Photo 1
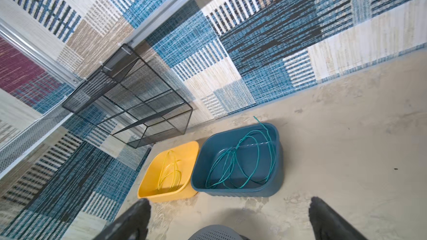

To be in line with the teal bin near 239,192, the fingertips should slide 0.021 metres to the right.
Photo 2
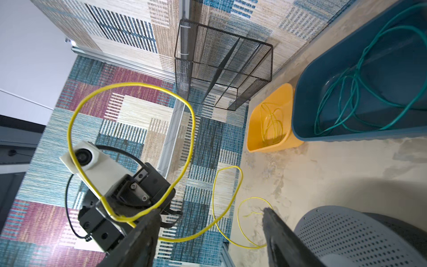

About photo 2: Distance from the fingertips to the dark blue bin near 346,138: 0.242 metres.
